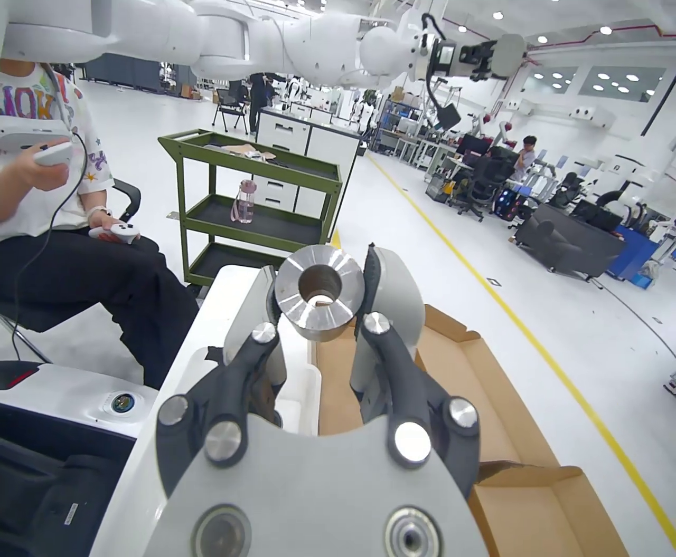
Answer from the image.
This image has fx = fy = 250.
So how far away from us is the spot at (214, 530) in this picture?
Roughly 4.3 cm.
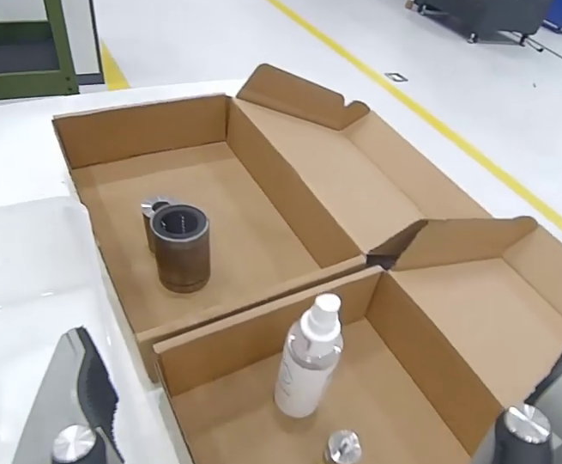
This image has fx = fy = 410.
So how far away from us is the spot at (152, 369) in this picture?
Roughly 31.8 cm.
